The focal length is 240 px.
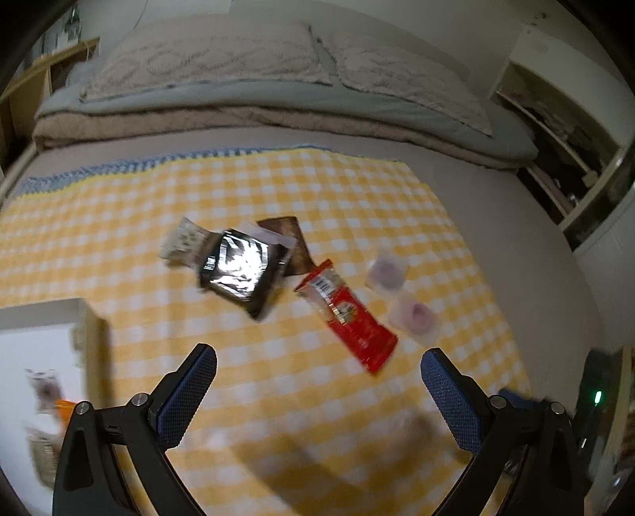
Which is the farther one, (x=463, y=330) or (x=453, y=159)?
(x=453, y=159)

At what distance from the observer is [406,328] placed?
0.874 ft

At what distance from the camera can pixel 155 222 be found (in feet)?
0.873

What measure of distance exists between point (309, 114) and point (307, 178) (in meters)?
0.265

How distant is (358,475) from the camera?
17.2 centimetres

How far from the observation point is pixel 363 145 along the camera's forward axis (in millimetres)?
518

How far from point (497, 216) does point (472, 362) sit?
445 mm

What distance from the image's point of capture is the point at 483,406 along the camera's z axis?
0.060m

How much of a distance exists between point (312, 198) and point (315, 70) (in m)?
0.420

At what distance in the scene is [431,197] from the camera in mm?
422

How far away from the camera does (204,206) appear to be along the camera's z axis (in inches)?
11.52

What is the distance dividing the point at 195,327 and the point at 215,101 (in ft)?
1.579

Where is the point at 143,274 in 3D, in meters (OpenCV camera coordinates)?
(-0.196, -0.002, 0.231)

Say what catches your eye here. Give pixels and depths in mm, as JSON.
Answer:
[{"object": "brown packet", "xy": [296, 242], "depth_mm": 290}, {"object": "red snack packet", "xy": [347, 316], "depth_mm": 233}, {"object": "shiny black foil pack", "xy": [242, 270], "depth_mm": 226}]

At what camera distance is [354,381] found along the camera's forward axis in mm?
224

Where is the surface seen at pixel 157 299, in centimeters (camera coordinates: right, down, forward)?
(-16.8, 2.3, 22.2)

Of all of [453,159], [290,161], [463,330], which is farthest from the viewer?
[453,159]

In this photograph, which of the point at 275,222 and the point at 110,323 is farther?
the point at 275,222
